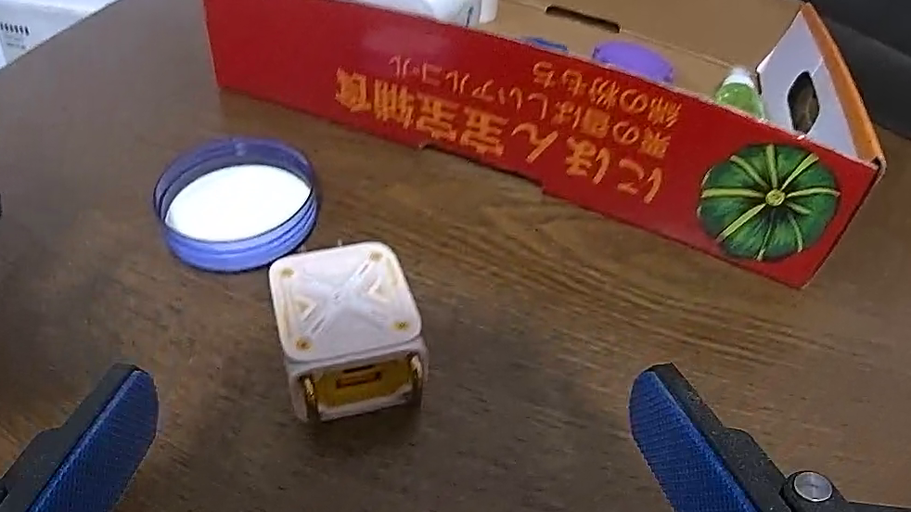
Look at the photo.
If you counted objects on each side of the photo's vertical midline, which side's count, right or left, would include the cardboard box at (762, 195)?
right
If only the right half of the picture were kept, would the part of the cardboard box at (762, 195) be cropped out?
no
